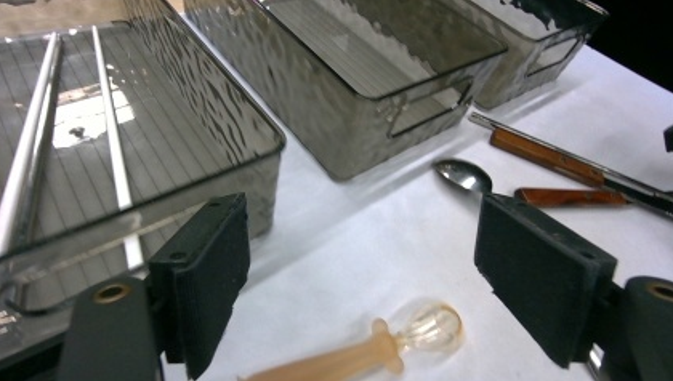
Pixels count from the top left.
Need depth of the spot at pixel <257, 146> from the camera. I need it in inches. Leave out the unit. 7.5
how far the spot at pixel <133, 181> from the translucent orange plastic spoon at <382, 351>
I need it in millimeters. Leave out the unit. 179
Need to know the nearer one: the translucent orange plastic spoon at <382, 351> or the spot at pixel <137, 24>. translucent orange plastic spoon at <382, 351>
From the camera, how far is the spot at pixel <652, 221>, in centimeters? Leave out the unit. 28.8
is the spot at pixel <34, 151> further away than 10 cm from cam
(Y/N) Y
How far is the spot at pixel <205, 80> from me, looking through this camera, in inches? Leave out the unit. 8.4
